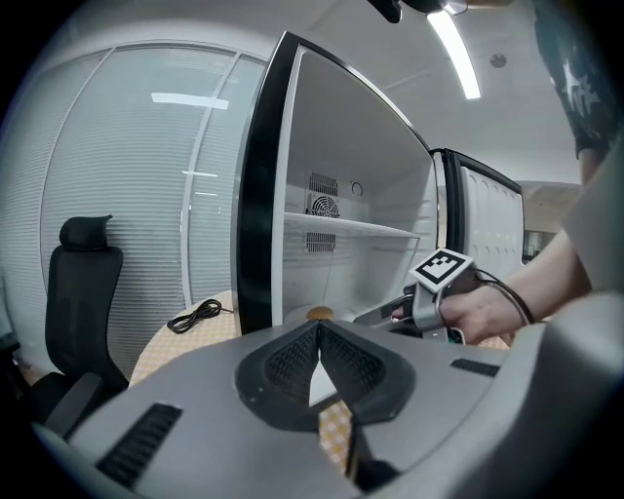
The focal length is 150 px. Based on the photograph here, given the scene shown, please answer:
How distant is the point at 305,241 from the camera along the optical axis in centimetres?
34.7

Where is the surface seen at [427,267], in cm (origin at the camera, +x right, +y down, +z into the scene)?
(15.6, 2.5, 17.1)

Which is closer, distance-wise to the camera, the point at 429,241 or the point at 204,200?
the point at 429,241

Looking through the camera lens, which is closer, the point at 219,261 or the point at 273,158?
the point at 273,158

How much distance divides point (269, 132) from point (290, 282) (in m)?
0.297

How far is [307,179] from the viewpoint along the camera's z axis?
13.05 inches

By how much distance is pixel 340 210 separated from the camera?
388 mm

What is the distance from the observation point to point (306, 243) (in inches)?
13.77

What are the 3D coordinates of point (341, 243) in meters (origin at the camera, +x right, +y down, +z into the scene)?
(0.080, -0.017, 0.406)

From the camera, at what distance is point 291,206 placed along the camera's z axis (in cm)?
31.5

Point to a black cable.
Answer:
[200,315]

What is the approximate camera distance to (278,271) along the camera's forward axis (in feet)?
0.317

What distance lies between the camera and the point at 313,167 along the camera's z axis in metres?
0.332

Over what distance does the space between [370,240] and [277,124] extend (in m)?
0.419

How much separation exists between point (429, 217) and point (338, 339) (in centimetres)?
36.5

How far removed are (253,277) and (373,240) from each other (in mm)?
414

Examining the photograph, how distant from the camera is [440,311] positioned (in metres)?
0.119

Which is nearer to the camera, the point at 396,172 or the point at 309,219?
the point at 309,219

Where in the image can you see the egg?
(319, 315)
